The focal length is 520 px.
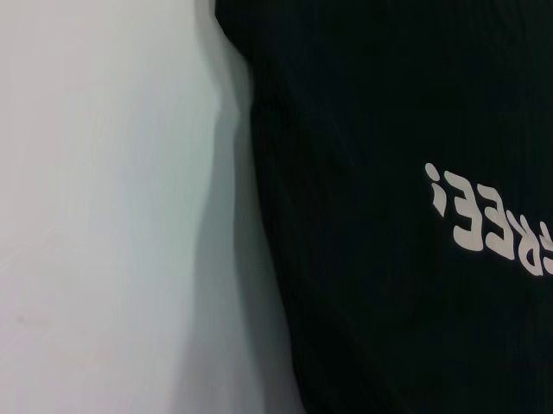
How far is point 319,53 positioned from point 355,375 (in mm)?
170

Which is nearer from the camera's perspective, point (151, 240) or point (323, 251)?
point (151, 240)

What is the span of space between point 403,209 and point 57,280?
0.192 m

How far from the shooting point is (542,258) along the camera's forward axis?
1.309ft

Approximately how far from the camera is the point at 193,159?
21.9 centimetres

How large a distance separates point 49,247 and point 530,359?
298 millimetres

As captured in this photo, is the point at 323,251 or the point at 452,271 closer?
the point at 323,251

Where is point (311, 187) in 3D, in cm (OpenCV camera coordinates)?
(1.9, -1.0, 24.3)

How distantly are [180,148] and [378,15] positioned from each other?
0.683 ft

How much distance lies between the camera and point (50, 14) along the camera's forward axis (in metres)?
0.196

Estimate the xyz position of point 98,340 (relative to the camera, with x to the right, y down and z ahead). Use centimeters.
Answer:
(-5.5, 4.2, 17.0)

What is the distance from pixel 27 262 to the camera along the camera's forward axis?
0.537 ft

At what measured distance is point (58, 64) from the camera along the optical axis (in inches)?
7.56

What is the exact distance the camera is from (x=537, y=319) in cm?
36.0

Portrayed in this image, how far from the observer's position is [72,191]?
0.591 ft

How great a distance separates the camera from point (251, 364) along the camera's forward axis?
205 mm

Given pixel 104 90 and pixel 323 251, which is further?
pixel 323 251
